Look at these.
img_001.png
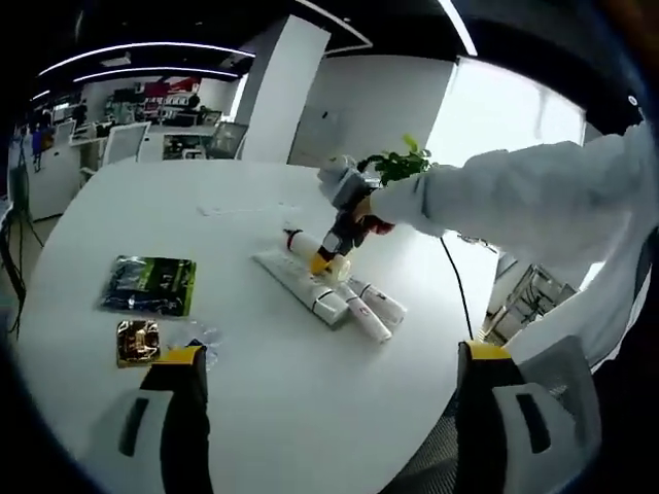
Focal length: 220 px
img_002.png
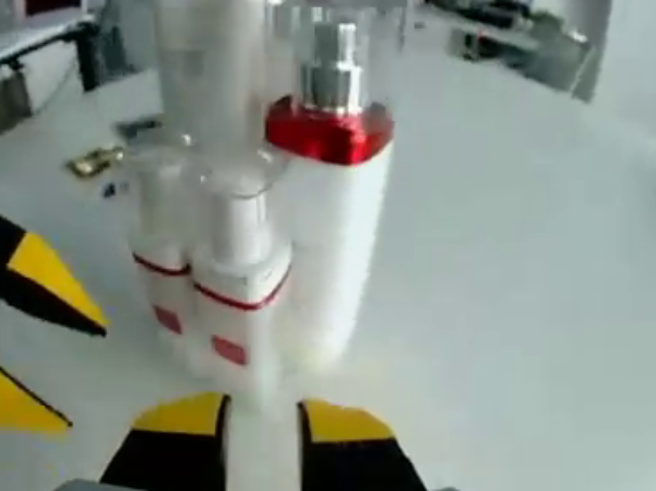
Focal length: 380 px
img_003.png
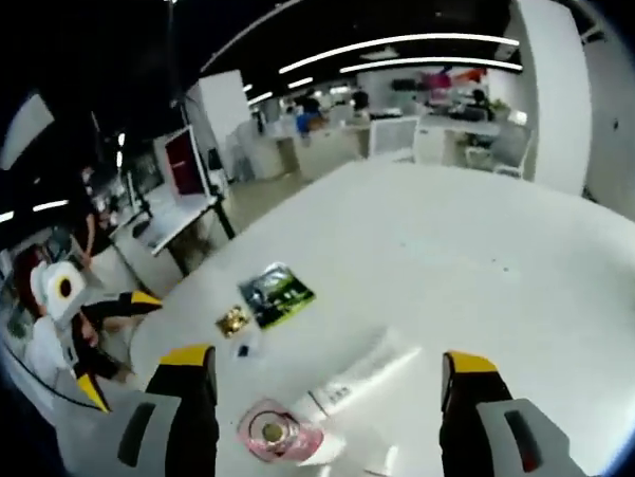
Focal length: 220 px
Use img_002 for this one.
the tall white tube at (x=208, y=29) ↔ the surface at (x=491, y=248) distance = 25.4cm.
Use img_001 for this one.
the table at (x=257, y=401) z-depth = 17.0cm.
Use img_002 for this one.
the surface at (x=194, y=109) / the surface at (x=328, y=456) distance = 12.6cm.
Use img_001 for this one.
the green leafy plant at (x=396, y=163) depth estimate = 96.2cm.
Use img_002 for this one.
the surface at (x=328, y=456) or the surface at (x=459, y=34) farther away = The surface at (x=459, y=34).
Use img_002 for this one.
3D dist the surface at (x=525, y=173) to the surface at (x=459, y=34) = 217.4cm.
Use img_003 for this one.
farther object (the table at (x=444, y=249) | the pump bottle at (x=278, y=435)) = The table.
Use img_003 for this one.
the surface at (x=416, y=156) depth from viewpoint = 172.7cm.
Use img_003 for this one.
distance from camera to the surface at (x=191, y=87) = 315.6cm.
